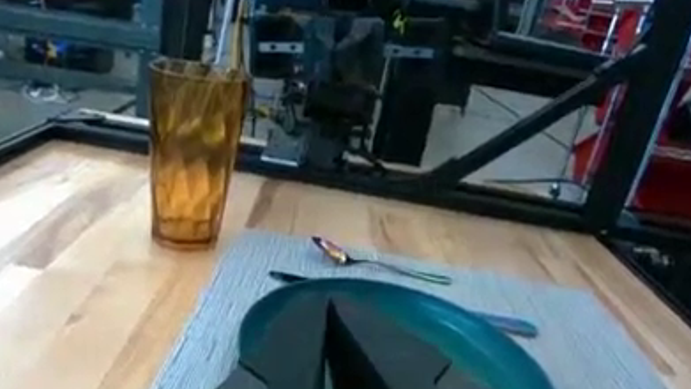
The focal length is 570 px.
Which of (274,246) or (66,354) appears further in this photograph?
(274,246)

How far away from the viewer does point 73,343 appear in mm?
355

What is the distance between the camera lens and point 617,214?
815 millimetres

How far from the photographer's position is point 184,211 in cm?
50.4

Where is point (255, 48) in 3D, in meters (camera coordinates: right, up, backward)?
(-0.093, 0.148, -0.582)

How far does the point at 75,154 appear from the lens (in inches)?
27.11

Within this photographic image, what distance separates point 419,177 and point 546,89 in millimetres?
665

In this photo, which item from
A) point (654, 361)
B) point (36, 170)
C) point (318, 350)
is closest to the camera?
point (318, 350)

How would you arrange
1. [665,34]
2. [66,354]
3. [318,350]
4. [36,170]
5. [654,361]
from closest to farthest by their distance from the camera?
[318,350]
[66,354]
[654,361]
[36,170]
[665,34]

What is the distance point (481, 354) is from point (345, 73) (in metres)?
0.292

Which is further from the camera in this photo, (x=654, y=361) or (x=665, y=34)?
(x=665, y=34)

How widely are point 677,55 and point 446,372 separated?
825 mm

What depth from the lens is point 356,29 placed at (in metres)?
0.563

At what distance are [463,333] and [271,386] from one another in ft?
1.300

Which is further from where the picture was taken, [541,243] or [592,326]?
[541,243]

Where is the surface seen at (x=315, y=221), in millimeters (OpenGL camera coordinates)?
(-35, -30, -628)

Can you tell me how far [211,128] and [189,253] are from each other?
0.116m

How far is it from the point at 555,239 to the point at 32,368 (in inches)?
23.43

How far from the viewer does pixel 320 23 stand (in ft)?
1.834

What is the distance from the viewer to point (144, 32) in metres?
2.924

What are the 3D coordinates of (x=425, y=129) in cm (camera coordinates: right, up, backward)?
(16.2, 13.4, -124.2)

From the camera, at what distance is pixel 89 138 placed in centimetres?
76.4

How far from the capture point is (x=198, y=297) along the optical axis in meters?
0.437
